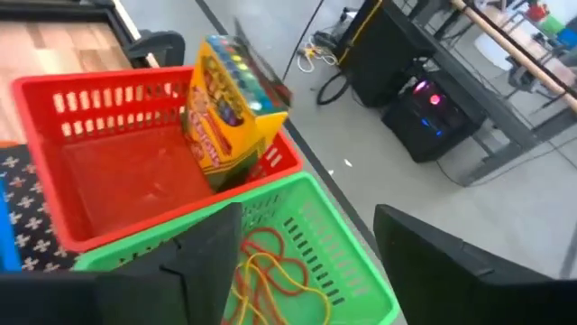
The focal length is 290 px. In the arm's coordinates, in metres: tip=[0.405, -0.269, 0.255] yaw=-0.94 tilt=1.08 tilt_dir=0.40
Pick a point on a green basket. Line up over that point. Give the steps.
Green basket: at (289, 207)
Where the gripper would land: (227, 295)
Gap right in the image ≈ 0.035 m
Gap up in the image ≈ 0.065 m
Image right, in the arm's axes = (cos(yaw), sin(yaw)) = (cos(-0.94), sin(-0.94)) = (0.590, -0.808)
Image up, in the arm's axes = (-sin(yaw), cos(yaw)) = (0.808, 0.590)
Move = gap right × image right + gap up × image up = 0.035 × (0.590, -0.808) + 0.065 × (0.808, 0.590) = (0.073, 0.010) m
Goal = tip + move = (0.405, -0.269) + (0.073, 0.010) = (0.478, -0.259) m
Distance to move = √(0.073² + 0.010²) = 0.074 m
Lined up before moving (within 0.02 m)? 0.074 ≥ 0.02, so no
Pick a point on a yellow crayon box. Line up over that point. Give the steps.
Yellow crayon box: at (239, 102)
Where the gripper would land: (227, 295)
Gap right in the image ≈ -0.029 m (as if seen from straight overhead; perspective puts the point's pixel right of the landing spot)
Gap up in the image ≈ 0.086 m
Image right, in the arm's axes = (cos(yaw), sin(yaw)) = (cos(-0.94), sin(-0.94)) = (0.590, -0.808)
Image up, in the arm's axes = (-sin(yaw), cos(yaw)) = (0.808, 0.590)
Move = gap right × image right + gap up × image up = -0.029 × (0.590, -0.808) + 0.086 × (0.808, 0.590) = (0.052, 0.074) m
Goal = tip + move = (0.405, -0.269) + (0.052, 0.074) = (0.457, -0.195) m
Distance to move = √(0.052² + 0.074²) = 0.090 m
Lined up before moving (within 0.02 m)? 0.090 ≥ 0.02, so no
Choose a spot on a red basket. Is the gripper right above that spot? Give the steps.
Red basket: at (123, 181)
Where the gripper would land: (227, 295)
Gap right in the image ≈ -0.090 m
Gap up in the image ≈ 0.070 m
Image right, in the arm's axes = (cos(yaw), sin(yaw)) = (cos(-0.94), sin(-0.94)) = (0.590, -0.808)
Image up, in the arm's axes = (-sin(yaw), cos(yaw)) = (0.808, 0.590)
Move = gap right × image right + gap up × image up = -0.090 × (0.590, -0.808) + 0.070 × (0.808, 0.590) = (0.003, 0.114) m
Goal = tip + move = (0.405, -0.269) + (0.003, 0.114) = (0.408, -0.155) m
Distance to move = √(0.003² + 0.114²) = 0.114 m
Lined up (within 0.02 m)? 0.114 ≥ 0.02, so no
